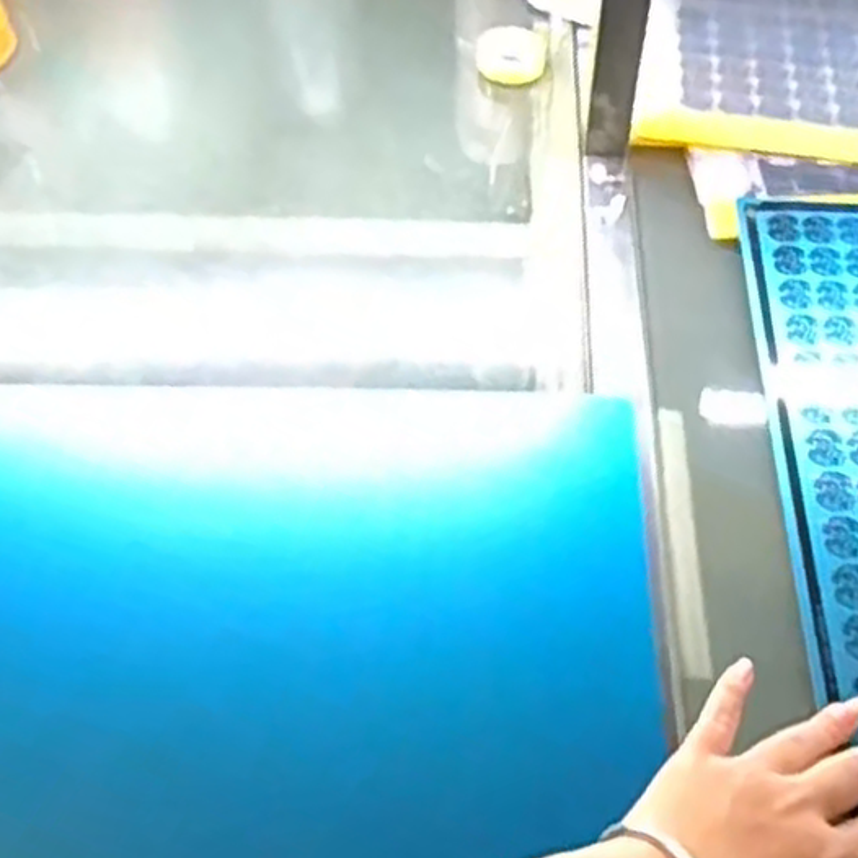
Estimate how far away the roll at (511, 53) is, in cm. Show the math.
Endpoints: (474, 57), (548, 57)
True span ≈ 5.2 cm
Apparent span = 548 - 474 = 74 px
Focal length ≈ 1060 px
Depth = focal length * true span / apparent span = 1060 * 5.2 / 74 = 74.5 cm
